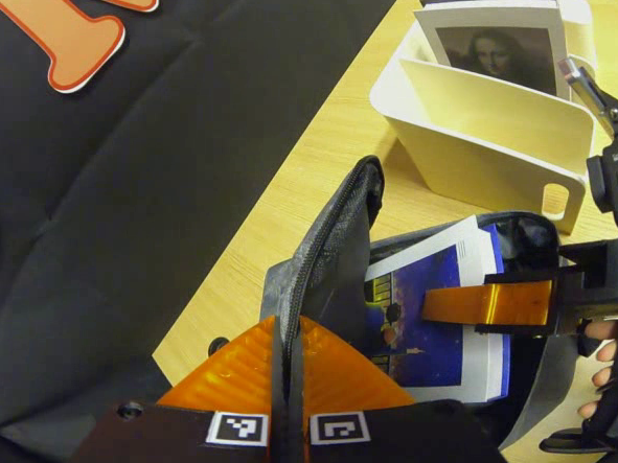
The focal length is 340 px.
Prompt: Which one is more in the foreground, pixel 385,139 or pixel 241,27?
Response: Pixel 241,27

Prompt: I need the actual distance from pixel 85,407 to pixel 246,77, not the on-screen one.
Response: 82.1 cm

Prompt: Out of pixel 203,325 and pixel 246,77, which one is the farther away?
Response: Pixel 203,325

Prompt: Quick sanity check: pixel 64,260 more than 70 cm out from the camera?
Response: No

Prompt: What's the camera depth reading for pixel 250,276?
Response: 57.4 cm

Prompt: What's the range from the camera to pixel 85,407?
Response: 50.6 cm

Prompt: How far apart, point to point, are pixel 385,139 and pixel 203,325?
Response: 50.1 cm

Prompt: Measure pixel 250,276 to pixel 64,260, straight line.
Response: 31.0 cm

